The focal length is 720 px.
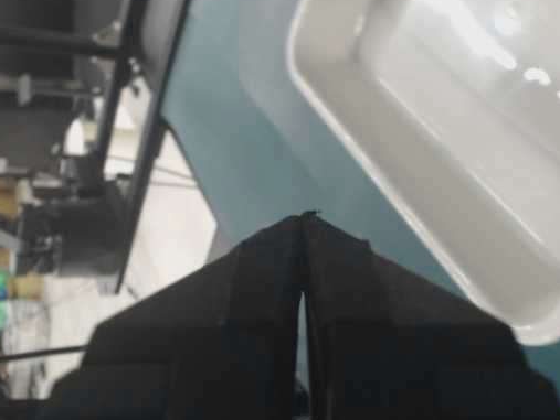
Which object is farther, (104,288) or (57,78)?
(57,78)

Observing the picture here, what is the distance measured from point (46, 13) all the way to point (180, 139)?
1482 mm

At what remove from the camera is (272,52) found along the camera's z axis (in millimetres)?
569

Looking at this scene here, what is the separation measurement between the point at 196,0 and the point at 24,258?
0.394 meters

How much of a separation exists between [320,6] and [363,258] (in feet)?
1.190

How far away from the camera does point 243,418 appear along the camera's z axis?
80mm

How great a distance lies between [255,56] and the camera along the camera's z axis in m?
0.593

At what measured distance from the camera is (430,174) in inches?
15.35

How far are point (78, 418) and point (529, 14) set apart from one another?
32.7 cm

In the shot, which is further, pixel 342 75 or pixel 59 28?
pixel 59 28

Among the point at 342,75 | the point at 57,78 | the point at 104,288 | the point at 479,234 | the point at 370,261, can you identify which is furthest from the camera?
the point at 57,78

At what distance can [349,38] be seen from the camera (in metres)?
0.471

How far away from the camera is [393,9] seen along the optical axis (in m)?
0.439

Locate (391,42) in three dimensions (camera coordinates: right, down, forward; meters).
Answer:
(0.068, -0.103, 0.440)

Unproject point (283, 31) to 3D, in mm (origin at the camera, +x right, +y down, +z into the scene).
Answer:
(3, -138, 556)

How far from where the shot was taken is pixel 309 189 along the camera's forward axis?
1.708 ft

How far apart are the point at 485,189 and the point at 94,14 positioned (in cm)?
171.5

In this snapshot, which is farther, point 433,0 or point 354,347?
point 433,0

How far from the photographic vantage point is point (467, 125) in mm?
383

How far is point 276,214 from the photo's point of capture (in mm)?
563

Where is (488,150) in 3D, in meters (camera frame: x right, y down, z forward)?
(0.108, -0.031, 0.370)

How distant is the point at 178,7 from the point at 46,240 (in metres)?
0.347

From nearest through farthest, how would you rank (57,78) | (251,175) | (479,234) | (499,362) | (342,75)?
(499,362), (479,234), (342,75), (251,175), (57,78)
